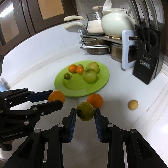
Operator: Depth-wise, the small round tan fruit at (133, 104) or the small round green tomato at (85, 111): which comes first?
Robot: small round green tomato
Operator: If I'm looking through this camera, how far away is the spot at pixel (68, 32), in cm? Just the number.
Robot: 47.7
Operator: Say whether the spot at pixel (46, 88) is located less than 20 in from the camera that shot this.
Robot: yep
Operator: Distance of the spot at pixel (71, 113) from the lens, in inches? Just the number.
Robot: 3.9
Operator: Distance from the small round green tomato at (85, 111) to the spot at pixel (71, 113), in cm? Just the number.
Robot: 2.0
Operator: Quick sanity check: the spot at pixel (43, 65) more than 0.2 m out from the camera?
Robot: yep
